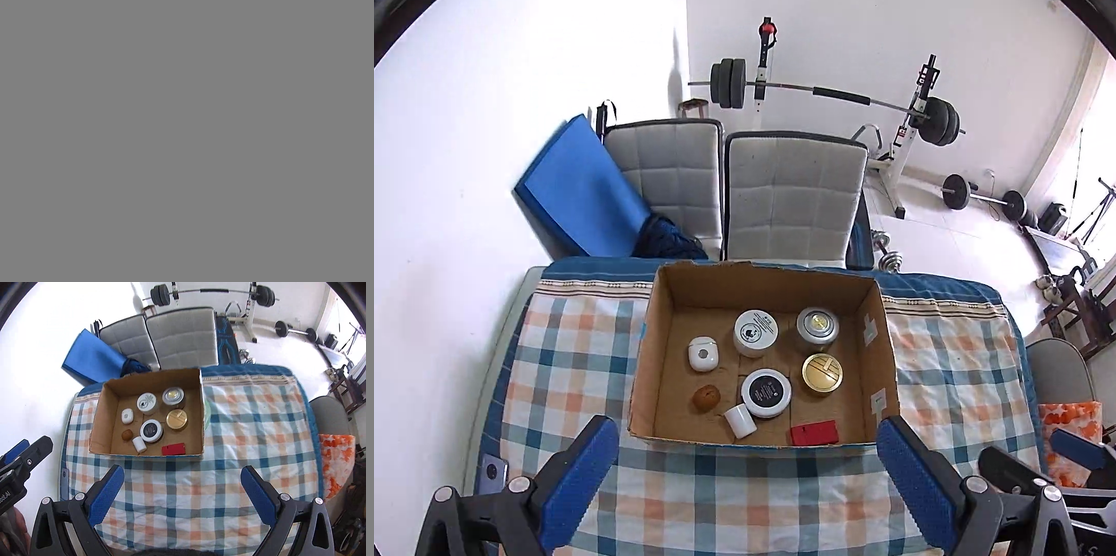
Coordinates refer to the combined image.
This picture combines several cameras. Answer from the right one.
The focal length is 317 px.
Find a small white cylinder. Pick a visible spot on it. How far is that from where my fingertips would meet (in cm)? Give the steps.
Where the fingertips would meet: at (744, 407), depth ≈ 13.1 cm
Small white cylinder: at (740, 422), depth ≈ 42.2 cm
Forward = object depth - fingertip depth = 42.2 - 13.1 = 29.1 cm
Right of the fingertips ≈ -0.5 cm
Down from the fingertips ≈ 9.9 cm
Distance = √(forward² + right² + down²) = √(29.1² + (-0.5)² + 9.9²) = 30.7 cm
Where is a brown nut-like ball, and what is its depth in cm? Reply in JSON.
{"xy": [705, 398], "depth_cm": 43.5}
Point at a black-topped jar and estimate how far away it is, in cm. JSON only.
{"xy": [766, 393], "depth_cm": 44.9}
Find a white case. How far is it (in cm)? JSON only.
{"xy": [703, 354], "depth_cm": 48.0}
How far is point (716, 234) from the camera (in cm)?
103.6
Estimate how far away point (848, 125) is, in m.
1.78
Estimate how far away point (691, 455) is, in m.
0.42
